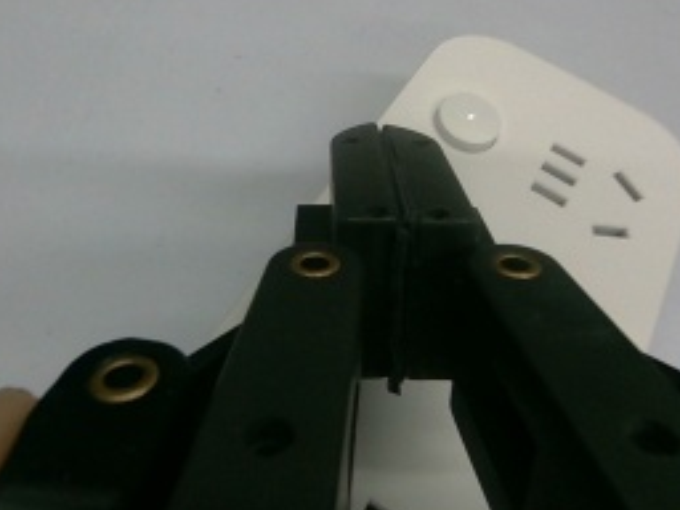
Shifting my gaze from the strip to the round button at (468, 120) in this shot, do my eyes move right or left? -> left
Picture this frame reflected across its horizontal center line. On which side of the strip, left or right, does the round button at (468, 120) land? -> left
